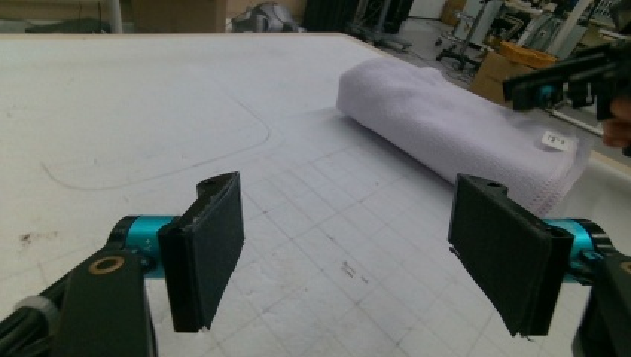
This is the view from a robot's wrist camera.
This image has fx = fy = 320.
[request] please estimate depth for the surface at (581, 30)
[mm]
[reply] Its depth is about 2905 mm.
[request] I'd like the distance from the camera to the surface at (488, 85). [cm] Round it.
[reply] Approximately 254 cm.
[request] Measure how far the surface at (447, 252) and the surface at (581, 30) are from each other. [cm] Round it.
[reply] Close to 383 cm.
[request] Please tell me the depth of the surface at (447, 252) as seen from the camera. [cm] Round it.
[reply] Somewhere near 19 cm.
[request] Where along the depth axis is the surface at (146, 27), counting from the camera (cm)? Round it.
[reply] I'd estimate 208 cm.
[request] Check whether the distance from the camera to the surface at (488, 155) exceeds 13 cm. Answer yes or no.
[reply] Yes
